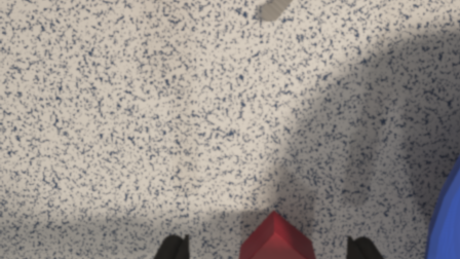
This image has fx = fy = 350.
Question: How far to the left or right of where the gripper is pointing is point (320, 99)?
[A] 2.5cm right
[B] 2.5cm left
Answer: [A]

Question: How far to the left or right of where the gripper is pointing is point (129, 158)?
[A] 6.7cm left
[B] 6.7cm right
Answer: [A]

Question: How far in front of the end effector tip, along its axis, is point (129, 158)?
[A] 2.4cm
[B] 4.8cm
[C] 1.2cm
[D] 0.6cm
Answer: [A]

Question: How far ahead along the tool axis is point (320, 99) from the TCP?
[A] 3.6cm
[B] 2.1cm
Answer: [B]

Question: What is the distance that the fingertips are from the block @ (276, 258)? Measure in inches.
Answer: 0.2in

